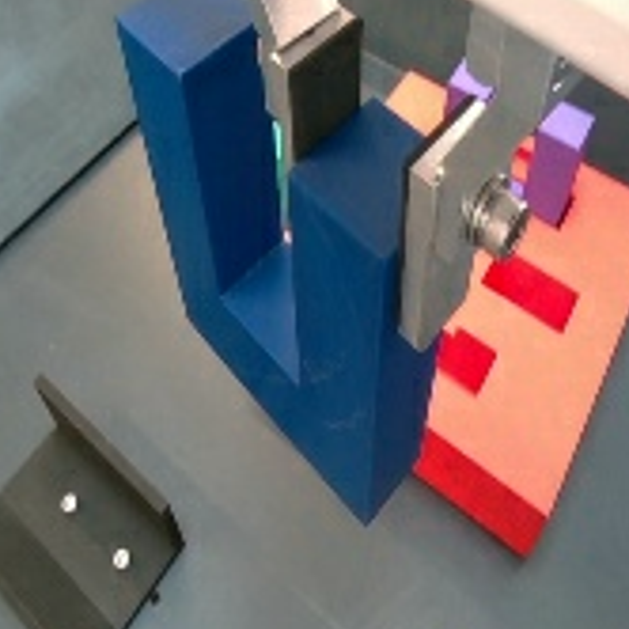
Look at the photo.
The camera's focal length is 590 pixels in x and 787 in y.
**Estimate depth: the surface at (47, 449). Measure in centimetres. Round it.**
42

**distance the surface at (47, 449) and the surface at (107, 138)
Measure in centimetres. Round it.**
25

**distance from the surface at (323, 263) to the surface at (350, 464), in centimetres? Round it.**
6

**Range to the surface at (62, 445), in centimetres? Round it.**
42

**camera distance: the surface at (361, 191) less than the surface at (107, 138)? True or false?**
true

**depth of the surface at (130, 407)
Measure in centimetres. Round it.**
44

